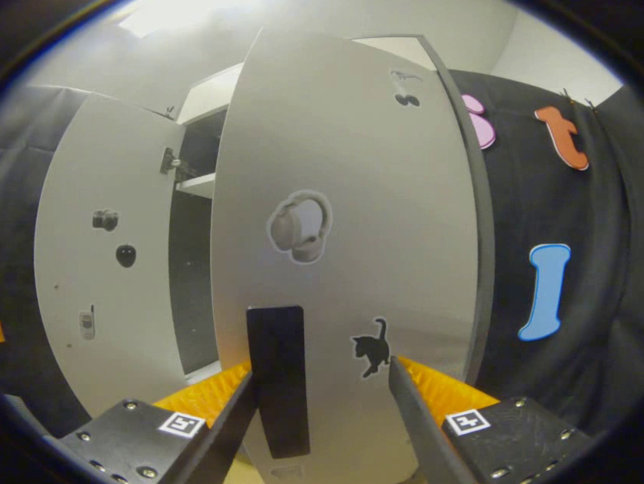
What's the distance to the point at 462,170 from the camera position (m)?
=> About 0.231 metres.
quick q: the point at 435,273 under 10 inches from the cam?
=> Yes.
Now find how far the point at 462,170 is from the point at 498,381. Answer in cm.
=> About 69.2 centimetres.
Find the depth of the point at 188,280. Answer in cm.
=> About 59.4 centimetres.
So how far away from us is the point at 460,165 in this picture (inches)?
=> About 9.1 inches.
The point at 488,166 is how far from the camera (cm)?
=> About 50.3 centimetres.
